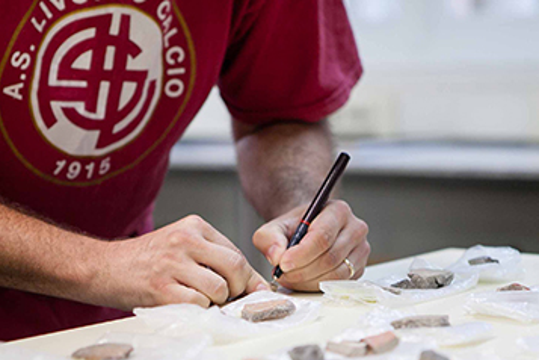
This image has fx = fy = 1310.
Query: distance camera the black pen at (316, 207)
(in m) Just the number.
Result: 1.22
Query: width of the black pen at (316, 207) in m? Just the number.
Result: 0.01
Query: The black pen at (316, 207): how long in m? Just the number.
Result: 0.14
